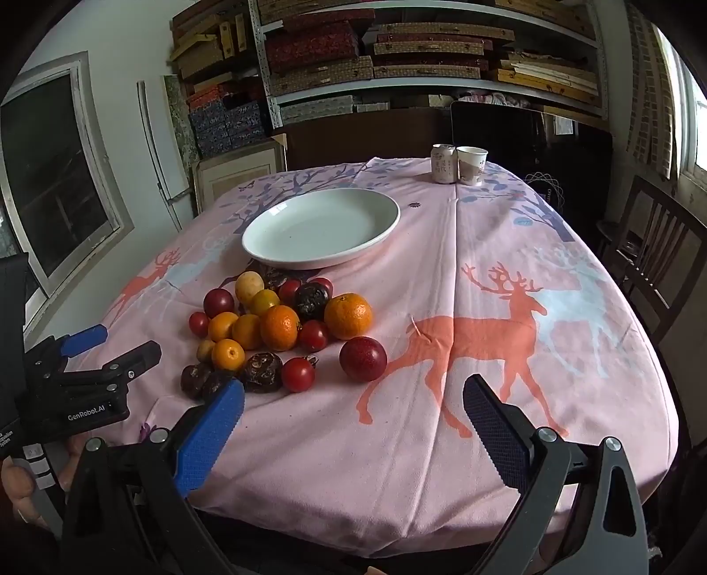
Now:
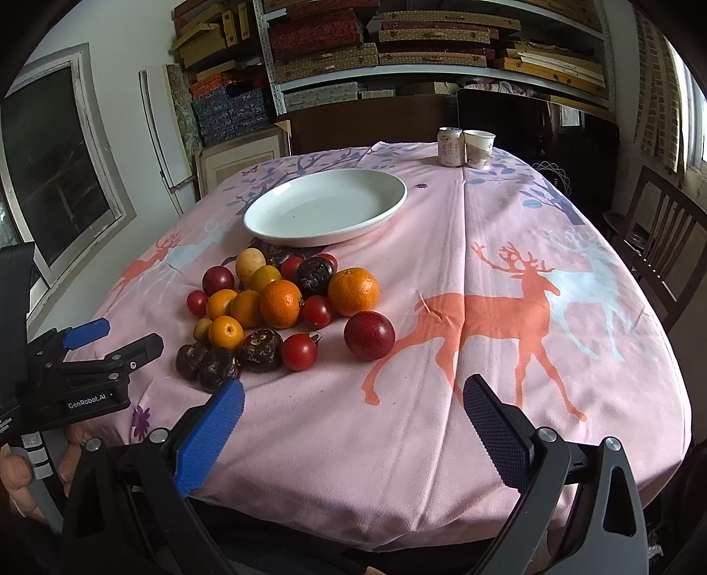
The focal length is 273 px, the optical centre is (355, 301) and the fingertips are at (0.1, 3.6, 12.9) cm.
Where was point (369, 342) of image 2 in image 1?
[362, 366]
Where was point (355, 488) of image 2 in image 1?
[351, 498]
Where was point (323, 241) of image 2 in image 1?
[319, 264]
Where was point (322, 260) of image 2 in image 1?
[318, 285]
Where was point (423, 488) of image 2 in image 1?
[412, 499]
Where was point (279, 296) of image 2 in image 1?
[278, 321]
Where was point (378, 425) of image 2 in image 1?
[371, 442]
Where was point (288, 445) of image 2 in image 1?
[288, 460]
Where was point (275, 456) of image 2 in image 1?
[277, 471]
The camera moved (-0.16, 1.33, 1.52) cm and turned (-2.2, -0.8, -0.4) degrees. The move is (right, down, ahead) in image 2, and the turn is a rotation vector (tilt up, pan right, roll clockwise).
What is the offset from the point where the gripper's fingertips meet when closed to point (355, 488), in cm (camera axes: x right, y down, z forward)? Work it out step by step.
Match in image 1: (351, 498)
Lens distortion: too large to triangulate
Estimated depth ≈ 13.4 cm
Right of the camera ≈ 0.0 cm
Down from the camera ≈ 11.0 cm
From the fingertips = (right, down, depth) - fingertips = (0.0, 11.0, 13.4) - (0.1, 3.6, 12.9) = (-0.1, 7.4, 0.5) cm
Would closing now pinch that exact spot? no
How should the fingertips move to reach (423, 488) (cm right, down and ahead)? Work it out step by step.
Match in image 1: (412, 499)
Lens distortion: noticeable, but triangulation still works here
Corrected for the turn = (412, 499) rotated by (2.2, 0.8, 0.4) degrees = (413, 484)
Shift in x = 413 - 423 = -10 px
Pixels from centre = 413 - 355 = 58 px
Depth = (focal length × move right - pixels from centre × move ahead) / shift = (273 × (-0.16) - 58 × 1.52) / (-10) = (-43.68 - 88.16) / (-10) = -131.84 / (-10) = 13.2 cm
Right of the camera ≈ 4.1 cm
Down from the camera ≈ 11.2 cm
From the fingertips = (right, down, depth) - fingertips = (4.1, 11.2, 13.2) - (0.1, 3.6, 12.9) = (4.0, 7.6, 0.3) cm
Would closing now pinch that exact spot? no
